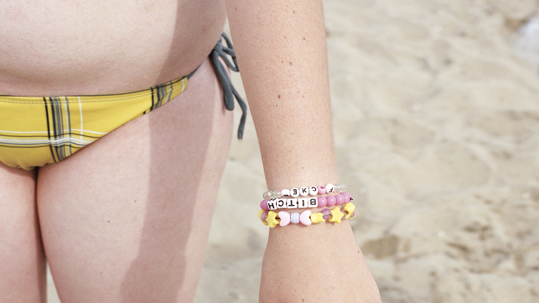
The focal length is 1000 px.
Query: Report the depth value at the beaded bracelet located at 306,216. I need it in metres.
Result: The depth is 0.677 metres.
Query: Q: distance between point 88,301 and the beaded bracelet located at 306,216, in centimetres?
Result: 24.4 centimetres or so.
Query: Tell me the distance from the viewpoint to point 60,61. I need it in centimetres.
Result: The depth is 73.7 centimetres.
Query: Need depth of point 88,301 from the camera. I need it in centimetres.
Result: About 82.5 centimetres.
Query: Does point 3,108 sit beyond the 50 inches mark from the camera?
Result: no
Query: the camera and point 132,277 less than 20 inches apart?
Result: no
